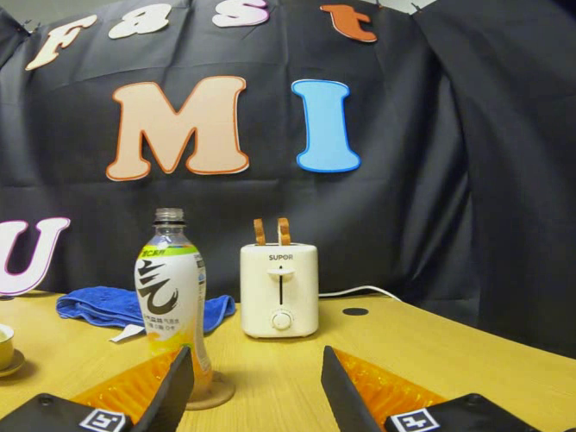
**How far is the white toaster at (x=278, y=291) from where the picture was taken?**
42.8 cm

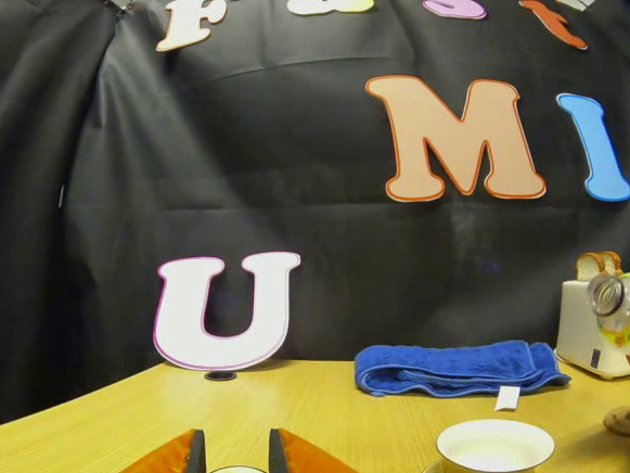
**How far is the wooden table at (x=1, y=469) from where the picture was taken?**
13.6 cm

